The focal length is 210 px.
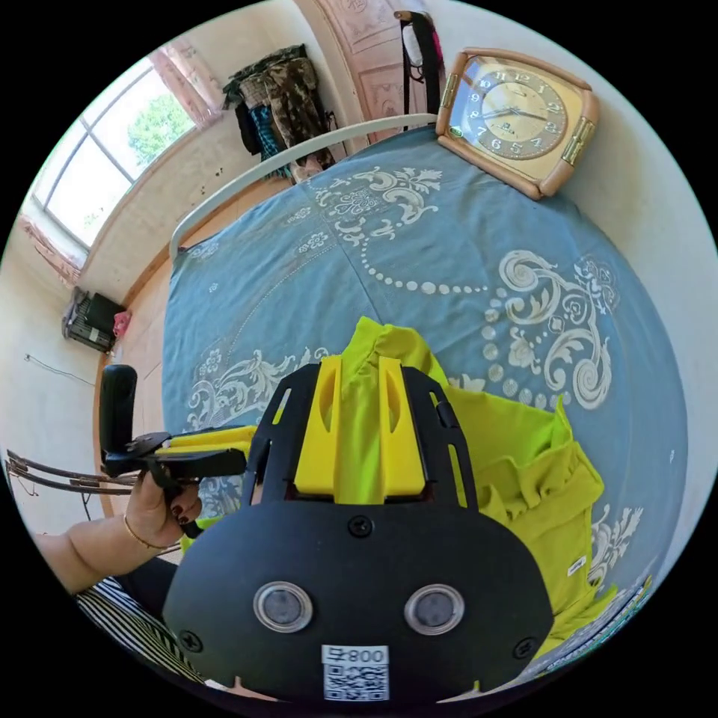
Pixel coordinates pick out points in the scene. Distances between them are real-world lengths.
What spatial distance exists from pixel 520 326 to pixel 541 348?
0.112 ft

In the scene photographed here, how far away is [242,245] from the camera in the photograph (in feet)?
1.090

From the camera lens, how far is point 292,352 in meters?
0.238

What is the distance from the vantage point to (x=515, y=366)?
178 mm

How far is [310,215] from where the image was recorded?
31.2 cm

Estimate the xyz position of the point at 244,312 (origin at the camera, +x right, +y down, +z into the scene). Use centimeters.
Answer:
(-16.7, -7.7, 27.5)

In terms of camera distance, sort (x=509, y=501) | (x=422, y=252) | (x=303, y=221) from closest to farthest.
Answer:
(x=509, y=501) < (x=422, y=252) < (x=303, y=221)

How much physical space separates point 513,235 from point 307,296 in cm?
30.5

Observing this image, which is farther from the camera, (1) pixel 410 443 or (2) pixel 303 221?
(2) pixel 303 221

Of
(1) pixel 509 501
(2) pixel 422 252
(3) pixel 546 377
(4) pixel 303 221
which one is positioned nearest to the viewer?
(1) pixel 509 501

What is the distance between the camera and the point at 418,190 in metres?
0.277

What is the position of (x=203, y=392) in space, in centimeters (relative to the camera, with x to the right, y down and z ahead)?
(-22.5, 3.9, 25.2)

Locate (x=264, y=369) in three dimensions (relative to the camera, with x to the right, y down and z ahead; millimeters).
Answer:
(-115, 5, 240)

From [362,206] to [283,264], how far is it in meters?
0.163

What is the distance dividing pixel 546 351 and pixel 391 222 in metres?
0.266

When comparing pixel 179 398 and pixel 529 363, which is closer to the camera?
pixel 529 363

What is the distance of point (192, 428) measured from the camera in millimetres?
240

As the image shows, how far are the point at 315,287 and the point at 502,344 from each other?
23.2cm

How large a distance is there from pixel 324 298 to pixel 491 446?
242 mm

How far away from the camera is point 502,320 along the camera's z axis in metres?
0.193

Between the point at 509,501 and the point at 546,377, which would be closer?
the point at 509,501

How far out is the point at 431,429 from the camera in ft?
0.253

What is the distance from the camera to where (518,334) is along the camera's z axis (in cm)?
18.5
